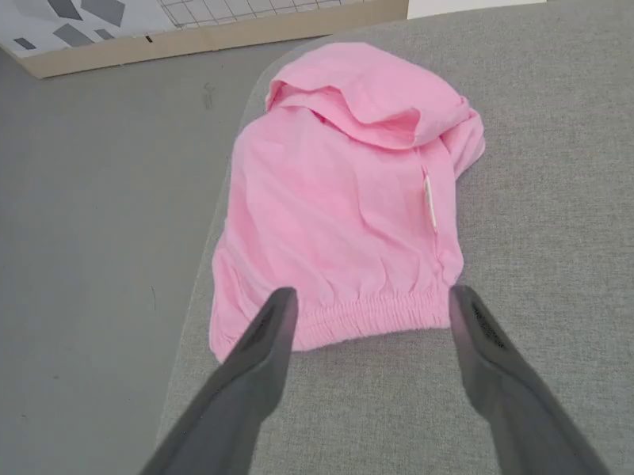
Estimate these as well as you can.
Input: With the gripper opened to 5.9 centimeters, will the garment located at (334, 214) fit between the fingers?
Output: no
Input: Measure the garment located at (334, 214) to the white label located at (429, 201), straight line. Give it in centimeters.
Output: They're about 4.9 centimeters apart.
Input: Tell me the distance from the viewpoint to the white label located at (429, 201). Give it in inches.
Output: Its depth is about 7.7 inches.
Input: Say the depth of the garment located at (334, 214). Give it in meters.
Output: Around 0.200 meters.
